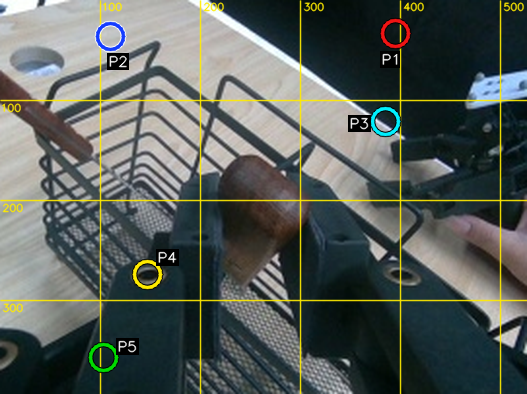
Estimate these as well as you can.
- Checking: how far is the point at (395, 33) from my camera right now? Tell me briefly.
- The depth is 120.5 cm.
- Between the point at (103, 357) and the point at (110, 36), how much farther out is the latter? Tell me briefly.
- Just about 39.8 cm.
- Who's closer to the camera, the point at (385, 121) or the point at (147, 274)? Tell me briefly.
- The point at (147, 274) sits closer.
